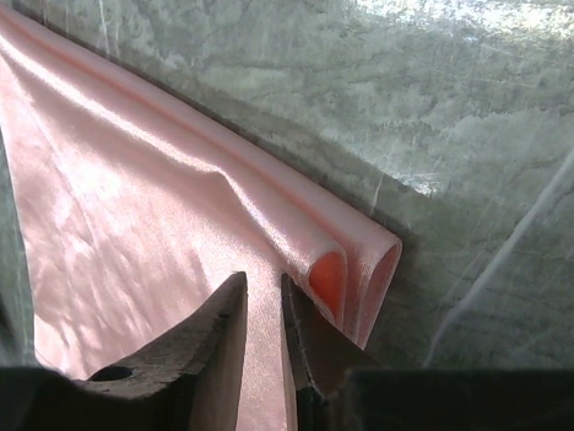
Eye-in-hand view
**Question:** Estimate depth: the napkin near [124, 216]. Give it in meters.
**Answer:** 0.214

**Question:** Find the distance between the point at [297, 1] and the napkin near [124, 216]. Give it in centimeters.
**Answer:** 13.0

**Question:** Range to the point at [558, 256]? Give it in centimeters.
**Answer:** 9.5

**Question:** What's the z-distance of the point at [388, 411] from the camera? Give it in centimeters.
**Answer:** 3.1

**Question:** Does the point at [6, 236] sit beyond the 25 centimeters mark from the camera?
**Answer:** Yes.

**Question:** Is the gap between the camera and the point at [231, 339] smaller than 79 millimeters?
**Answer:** No.

